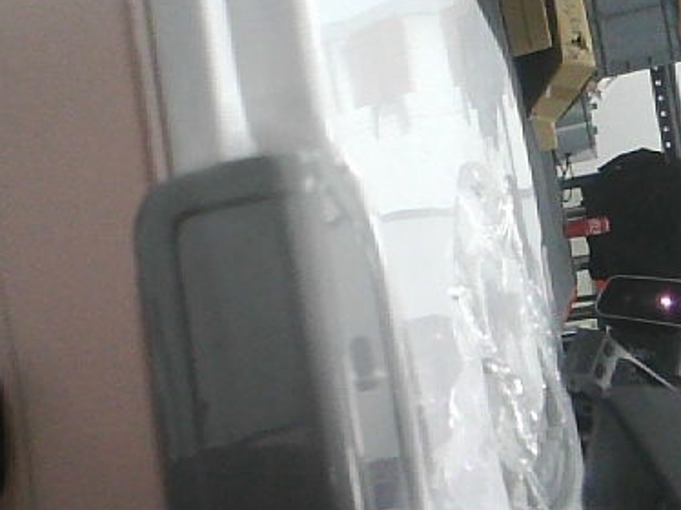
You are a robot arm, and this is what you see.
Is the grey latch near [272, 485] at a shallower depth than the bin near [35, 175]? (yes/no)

Yes.

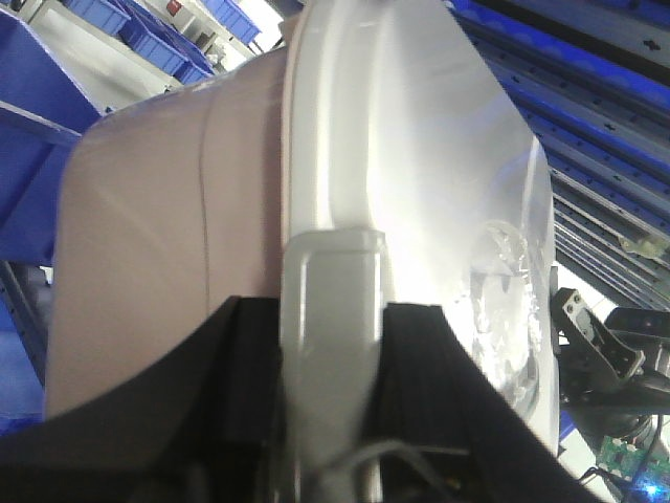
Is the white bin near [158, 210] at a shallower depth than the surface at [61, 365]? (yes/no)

Yes.

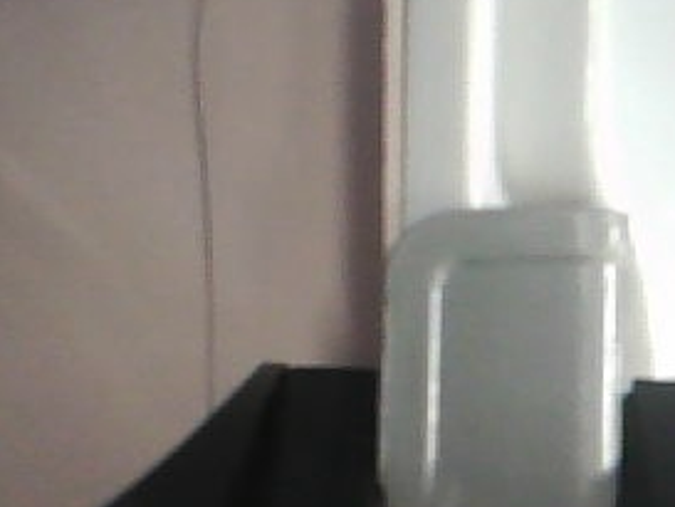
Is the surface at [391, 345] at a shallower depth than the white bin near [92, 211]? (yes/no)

Yes.

